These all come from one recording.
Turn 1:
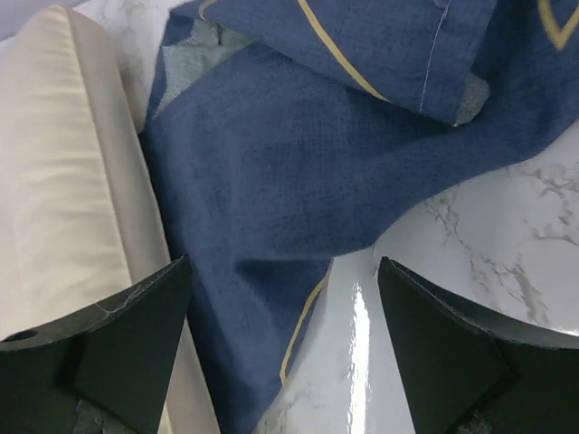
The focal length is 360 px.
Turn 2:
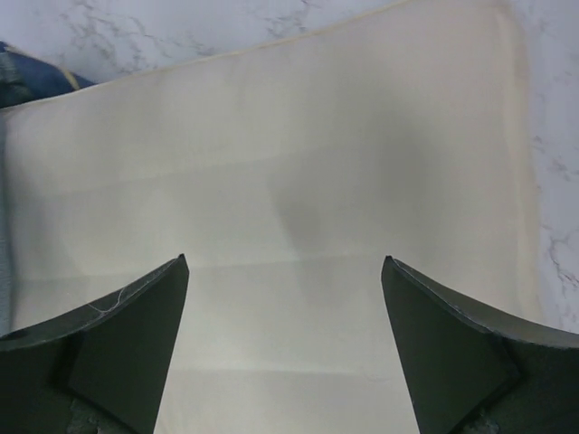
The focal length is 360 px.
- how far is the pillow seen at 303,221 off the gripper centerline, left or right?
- Maybe 1.2 centimeters to the right.
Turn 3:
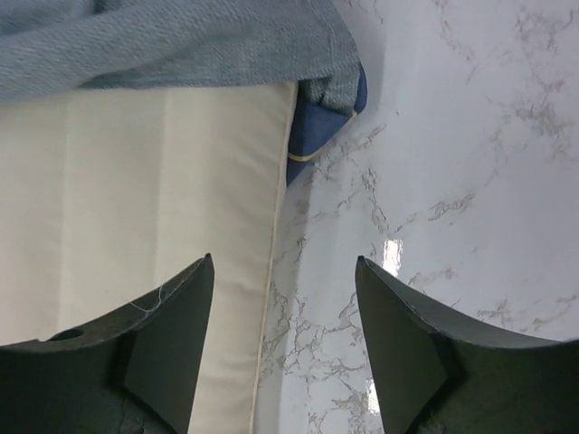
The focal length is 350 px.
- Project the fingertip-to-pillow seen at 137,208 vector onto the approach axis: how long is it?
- That'd be 8.1 centimeters.
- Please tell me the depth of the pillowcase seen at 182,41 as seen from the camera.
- The camera is 19.6 centimeters from the pillowcase seen at 182,41.
